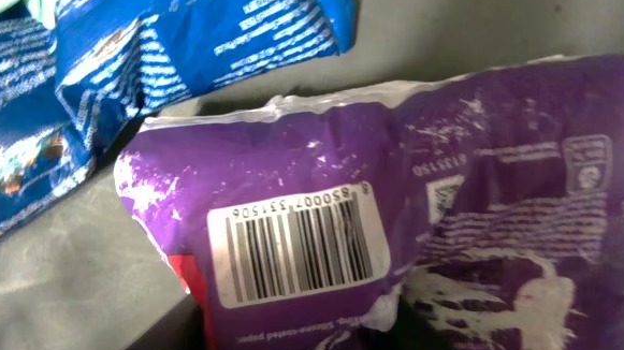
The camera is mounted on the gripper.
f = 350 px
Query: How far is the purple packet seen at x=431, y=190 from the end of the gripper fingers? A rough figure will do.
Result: Roughly 5cm.
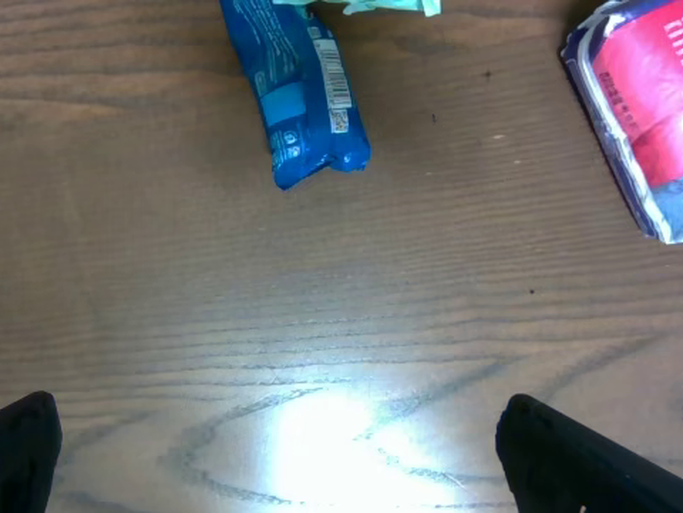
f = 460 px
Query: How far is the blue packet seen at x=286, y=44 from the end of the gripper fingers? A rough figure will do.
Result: Roughly 20cm.
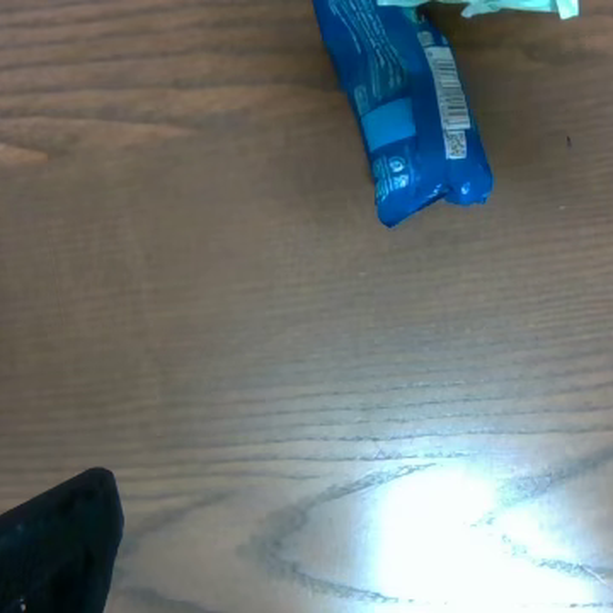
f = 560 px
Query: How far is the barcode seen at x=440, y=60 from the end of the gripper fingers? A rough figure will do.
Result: Roughly 20cm.
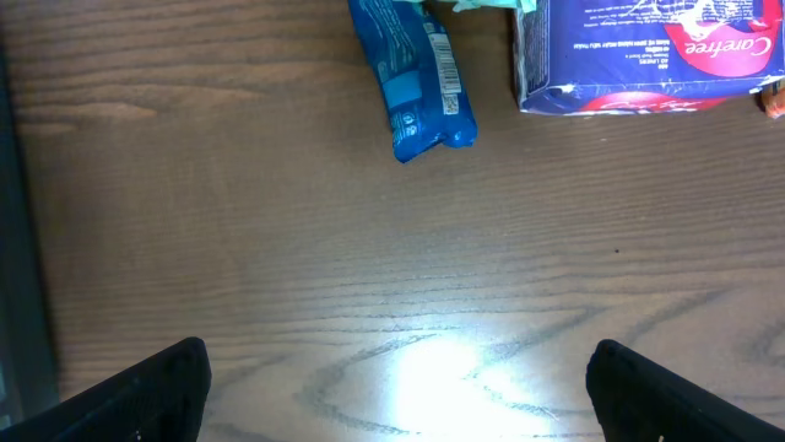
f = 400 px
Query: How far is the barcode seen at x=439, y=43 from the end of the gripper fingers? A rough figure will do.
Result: Roughly 20cm.
